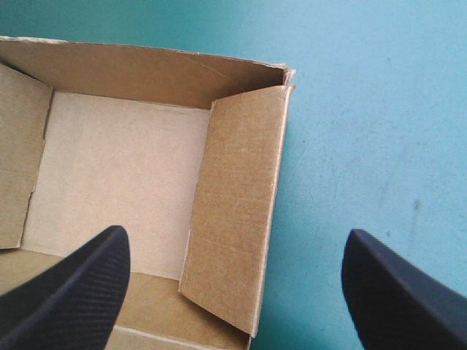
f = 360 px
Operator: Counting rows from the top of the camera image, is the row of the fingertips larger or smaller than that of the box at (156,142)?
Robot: larger
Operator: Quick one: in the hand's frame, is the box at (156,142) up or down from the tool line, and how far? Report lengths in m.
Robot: down by 0.046 meters
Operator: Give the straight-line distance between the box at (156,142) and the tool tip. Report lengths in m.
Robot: 0.275 meters
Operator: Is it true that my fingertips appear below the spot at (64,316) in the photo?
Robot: no
